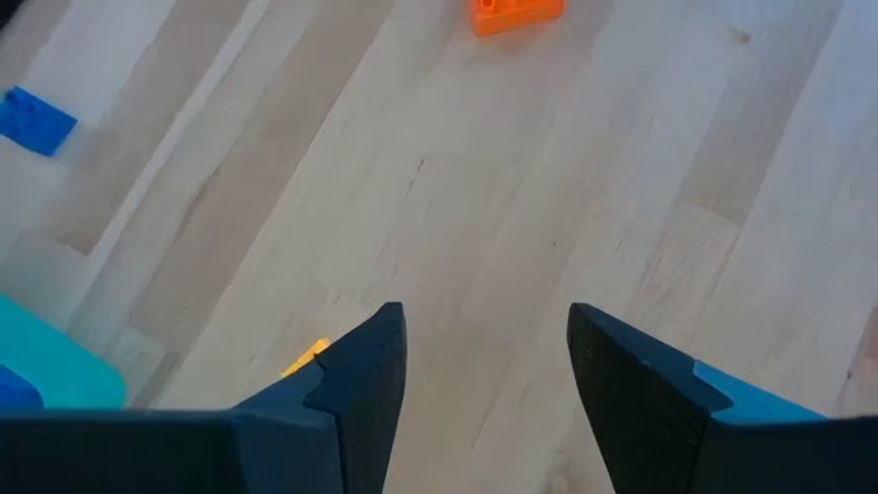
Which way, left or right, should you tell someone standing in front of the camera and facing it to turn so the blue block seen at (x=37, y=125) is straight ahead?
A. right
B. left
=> A.
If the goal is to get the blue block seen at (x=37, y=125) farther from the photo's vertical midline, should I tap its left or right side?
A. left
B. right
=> B.
